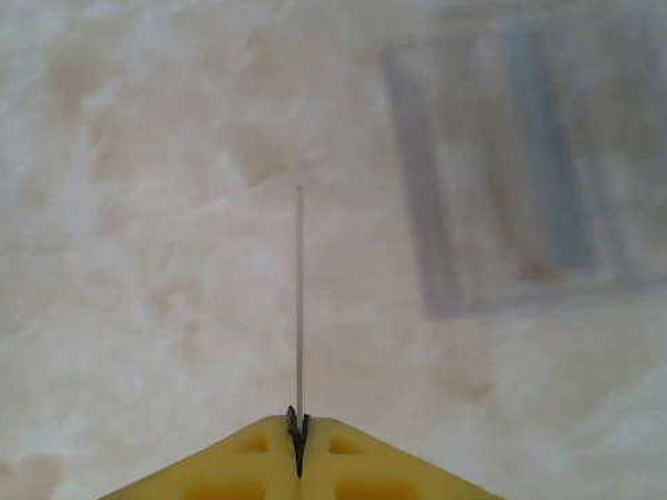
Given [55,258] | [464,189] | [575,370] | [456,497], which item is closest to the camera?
[456,497]

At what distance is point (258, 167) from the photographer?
26.9cm

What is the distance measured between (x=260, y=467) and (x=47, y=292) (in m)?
0.246

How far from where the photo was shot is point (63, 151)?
289 millimetres

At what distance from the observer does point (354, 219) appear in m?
0.257

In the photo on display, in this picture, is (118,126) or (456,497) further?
(118,126)

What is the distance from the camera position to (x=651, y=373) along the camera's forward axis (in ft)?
0.743

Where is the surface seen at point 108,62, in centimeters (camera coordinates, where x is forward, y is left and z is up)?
(29.5, 12.7, 10.6)

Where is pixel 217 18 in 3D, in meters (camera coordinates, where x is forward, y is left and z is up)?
(0.289, 0.064, 0.127)

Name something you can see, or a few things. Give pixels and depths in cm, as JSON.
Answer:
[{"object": "case", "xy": [545, 156], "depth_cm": 24.9}]

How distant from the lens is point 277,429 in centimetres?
8.5

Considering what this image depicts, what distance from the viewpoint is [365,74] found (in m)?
0.270

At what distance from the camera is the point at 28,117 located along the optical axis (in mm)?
297

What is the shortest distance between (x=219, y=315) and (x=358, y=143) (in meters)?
0.107

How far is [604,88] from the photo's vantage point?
25.1 centimetres

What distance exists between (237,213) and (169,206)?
3.8cm

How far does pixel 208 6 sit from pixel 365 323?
7.61 inches

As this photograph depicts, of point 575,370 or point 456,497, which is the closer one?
point 456,497
